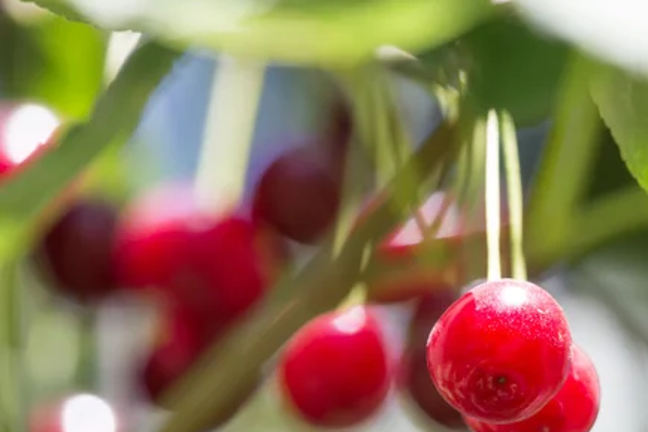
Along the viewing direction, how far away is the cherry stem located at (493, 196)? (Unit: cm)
25.5 cm
